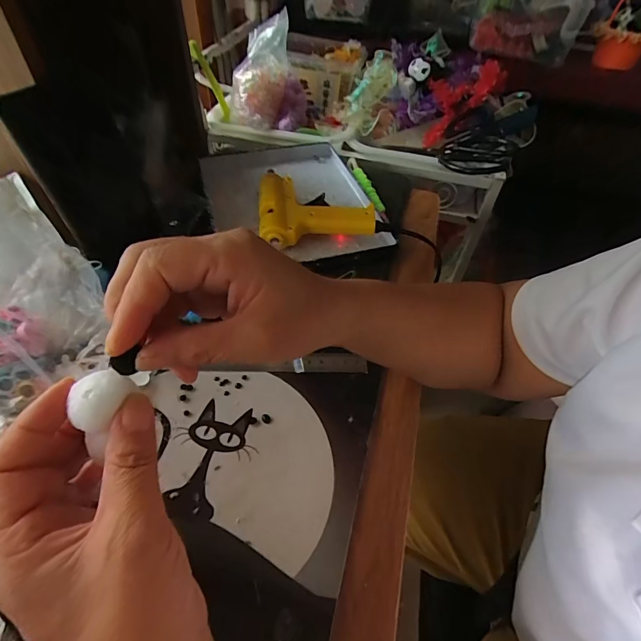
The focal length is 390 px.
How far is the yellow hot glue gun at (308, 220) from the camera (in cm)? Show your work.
Endpoints: (259, 192), (375, 233)
Physical size ≈ 13.9 cm
Apparent size = √((375 − 259)² + (233 − 192)²) = 123 px
Depth = focal length × physical size / apparent size = 390 × 13.9 / 123 = 44.1 cm
